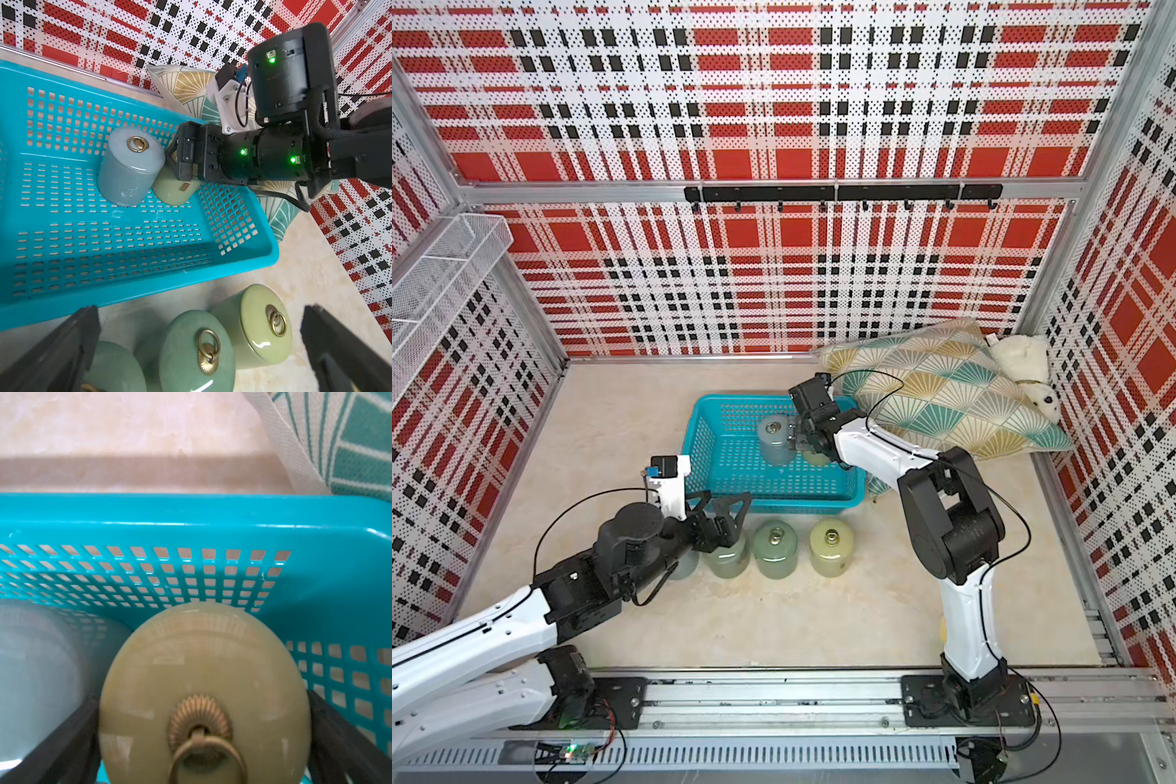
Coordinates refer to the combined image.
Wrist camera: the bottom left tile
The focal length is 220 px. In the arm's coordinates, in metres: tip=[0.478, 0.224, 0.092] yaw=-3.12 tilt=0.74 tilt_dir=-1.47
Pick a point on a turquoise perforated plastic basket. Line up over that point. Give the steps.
Turquoise perforated plastic basket: pixel (190, 517)
Going straight down, the gripper lands at: (199, 710)
Gap right in the picture ≈ -0.002 m
Gap up in the picture ≈ 0.071 m
Picture right, in the arm's axes = (cos(yaw), sin(yaw)) = (cos(-3.12), sin(-3.12)) = (-1.000, -0.022)
Picture up, in the arm's axes = (-sin(yaw), cos(yaw)) = (0.022, -1.000)
Move = gap right · picture right + gap up · picture up = -0.002 · (-1.000, -0.022) + 0.071 · (0.022, -1.000) = (0.004, -0.071) m
New position = tip + move = (0.478, 0.224) + (0.004, -0.071) = (0.482, 0.153) m
Length of the move = √(0.004² + (-0.071)²) = 0.071 m
Lined up before moving (within 0.02 m)? 0.071 ≥ 0.02, so no
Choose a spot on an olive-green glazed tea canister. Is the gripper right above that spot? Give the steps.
Olive-green glazed tea canister: pixel (203, 663)
Going straight down, the gripper lands at: (199, 710)
Gap right in the picture ≈ 0.003 m
Gap up in the picture ≈ 0.019 m
Picture right, in the arm's axes = (cos(yaw), sin(yaw)) = (cos(-3.12), sin(-3.12)) = (-1.000, -0.022)
Picture up, in the arm's axes = (-sin(yaw), cos(yaw)) = (0.022, -1.000)
Move = gap right · picture right + gap up · picture up = 0.003 · (-1.000, -0.022) + 0.019 · (0.022, -1.000) = (-0.003, -0.019) m
New position = tip + move = (0.478, 0.224) + (-0.003, -0.019) = (0.475, 0.205) m
Length of the move = √((-0.003)² + (-0.019)²) = 0.019 m
Lined up (within 0.02 m)? 0.019 < 0.02, so yes
